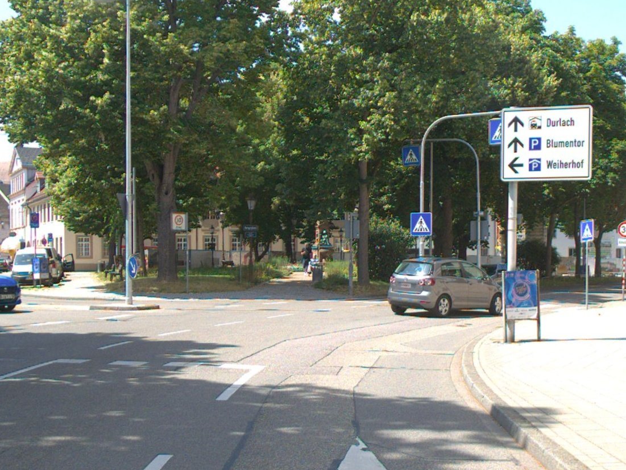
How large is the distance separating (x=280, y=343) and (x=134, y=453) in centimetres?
979

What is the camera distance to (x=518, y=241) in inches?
2751

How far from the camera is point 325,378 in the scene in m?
12.2

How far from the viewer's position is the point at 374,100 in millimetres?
37016

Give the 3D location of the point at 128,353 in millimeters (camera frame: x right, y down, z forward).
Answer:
(-3051, 1856, 15165)

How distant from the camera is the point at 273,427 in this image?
8439 millimetres

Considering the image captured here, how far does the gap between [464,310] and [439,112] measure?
1381 centimetres

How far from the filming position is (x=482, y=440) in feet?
26.4

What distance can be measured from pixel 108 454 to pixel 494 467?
304cm

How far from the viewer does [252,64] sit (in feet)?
121

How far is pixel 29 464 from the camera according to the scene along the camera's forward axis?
6970 mm

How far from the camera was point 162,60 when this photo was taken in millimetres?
35024

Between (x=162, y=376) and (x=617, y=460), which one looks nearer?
(x=617, y=460)

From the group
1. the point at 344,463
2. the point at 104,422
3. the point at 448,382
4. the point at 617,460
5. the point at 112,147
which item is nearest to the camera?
the point at 617,460

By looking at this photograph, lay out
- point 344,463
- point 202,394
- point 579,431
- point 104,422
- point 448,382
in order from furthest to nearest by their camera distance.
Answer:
point 448,382 → point 202,394 → point 104,422 → point 579,431 → point 344,463

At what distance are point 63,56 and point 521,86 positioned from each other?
23904 mm

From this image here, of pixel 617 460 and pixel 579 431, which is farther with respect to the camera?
pixel 579 431

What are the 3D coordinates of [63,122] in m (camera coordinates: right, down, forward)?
(-9.43, -4.04, 34.97)

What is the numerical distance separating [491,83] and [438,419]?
4069cm

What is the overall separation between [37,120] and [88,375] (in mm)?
24451

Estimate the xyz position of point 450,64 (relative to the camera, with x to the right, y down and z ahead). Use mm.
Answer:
(5857, -6916, 39223)

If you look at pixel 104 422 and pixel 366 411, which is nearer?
pixel 104 422

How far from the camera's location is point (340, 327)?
21107mm
